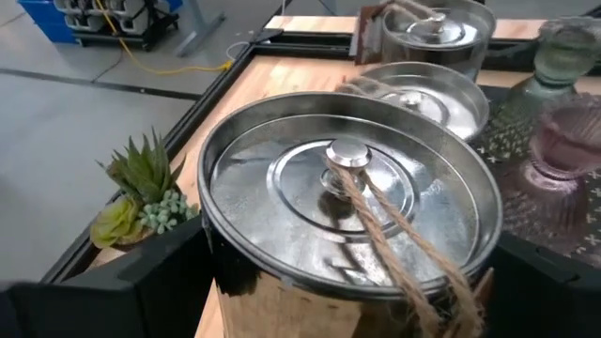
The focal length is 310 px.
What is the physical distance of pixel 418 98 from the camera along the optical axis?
170 millimetres

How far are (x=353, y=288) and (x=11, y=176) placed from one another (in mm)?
2810

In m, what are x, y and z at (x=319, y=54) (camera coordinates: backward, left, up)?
(-0.643, -0.036, 0.248)

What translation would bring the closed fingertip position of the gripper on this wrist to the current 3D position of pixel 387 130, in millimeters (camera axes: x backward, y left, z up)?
(-11, -23, 36)

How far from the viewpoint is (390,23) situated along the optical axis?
0.721ft

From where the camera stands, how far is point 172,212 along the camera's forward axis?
0.344m

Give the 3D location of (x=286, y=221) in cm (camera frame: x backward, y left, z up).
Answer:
(-8.5, 0.4, -1.4)

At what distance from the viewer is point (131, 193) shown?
33.7cm

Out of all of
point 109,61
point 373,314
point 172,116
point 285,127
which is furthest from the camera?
point 109,61

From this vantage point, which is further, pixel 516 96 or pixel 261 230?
pixel 516 96

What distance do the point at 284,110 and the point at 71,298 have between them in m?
0.091

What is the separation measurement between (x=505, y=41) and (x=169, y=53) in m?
3.025

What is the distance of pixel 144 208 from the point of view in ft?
1.119

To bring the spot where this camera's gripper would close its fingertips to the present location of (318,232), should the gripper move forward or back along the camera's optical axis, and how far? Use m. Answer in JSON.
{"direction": "back", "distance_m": 0.027}

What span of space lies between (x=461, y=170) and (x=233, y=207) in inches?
3.01

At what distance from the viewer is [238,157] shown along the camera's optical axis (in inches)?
4.13

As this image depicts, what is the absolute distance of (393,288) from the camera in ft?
0.213

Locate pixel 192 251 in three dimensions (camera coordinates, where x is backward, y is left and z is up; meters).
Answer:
(-0.080, 0.029, -0.021)

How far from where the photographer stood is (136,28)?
2.891 m

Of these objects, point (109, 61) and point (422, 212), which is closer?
point (422, 212)

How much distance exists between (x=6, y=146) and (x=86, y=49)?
1436 millimetres

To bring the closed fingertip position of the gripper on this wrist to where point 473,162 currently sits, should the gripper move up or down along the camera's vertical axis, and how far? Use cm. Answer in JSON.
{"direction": "up", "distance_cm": 2.2}

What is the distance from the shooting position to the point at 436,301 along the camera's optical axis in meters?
0.066

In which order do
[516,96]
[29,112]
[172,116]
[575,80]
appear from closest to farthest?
1. [575,80]
2. [516,96]
3. [172,116]
4. [29,112]

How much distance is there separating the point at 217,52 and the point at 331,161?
3.025 m

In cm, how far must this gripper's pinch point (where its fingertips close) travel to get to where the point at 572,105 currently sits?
13.5
